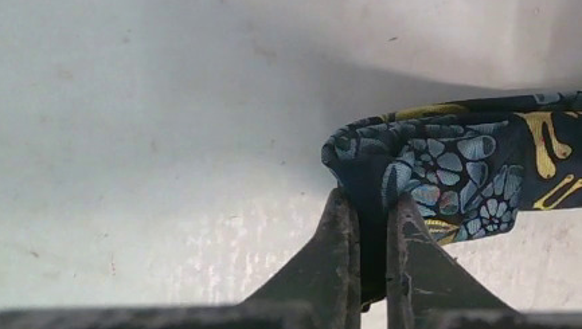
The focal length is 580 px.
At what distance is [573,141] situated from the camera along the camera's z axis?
17.7 centimetres

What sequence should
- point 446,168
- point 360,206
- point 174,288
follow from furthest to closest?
point 174,288
point 446,168
point 360,206

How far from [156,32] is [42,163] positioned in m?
0.045

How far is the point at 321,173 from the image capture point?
17.7 cm

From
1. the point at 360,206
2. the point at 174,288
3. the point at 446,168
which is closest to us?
the point at 360,206

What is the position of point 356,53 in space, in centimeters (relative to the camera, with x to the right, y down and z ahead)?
(2.0, -3.3, 16.8)

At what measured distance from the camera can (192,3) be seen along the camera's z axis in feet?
0.514

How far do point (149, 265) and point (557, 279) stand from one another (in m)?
0.144

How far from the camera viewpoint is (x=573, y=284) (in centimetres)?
21.0

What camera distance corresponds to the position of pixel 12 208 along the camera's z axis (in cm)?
16.4

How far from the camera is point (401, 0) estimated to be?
0.545 ft

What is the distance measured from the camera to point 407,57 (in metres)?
0.171

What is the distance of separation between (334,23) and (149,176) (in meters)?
0.067

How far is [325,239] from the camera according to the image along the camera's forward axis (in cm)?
10.8

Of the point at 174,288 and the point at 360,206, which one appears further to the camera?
the point at 174,288

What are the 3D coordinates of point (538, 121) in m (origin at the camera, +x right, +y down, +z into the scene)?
(0.079, -0.014, 0.175)

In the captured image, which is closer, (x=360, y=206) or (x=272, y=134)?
(x=360, y=206)

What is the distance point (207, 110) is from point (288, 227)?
1.71 inches

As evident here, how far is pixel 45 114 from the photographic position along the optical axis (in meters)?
0.159

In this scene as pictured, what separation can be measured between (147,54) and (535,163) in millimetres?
120

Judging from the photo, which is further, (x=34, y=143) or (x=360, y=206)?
(x=34, y=143)

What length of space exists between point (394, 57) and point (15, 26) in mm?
99

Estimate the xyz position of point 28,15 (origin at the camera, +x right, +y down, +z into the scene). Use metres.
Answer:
(-0.063, -0.037, 0.151)
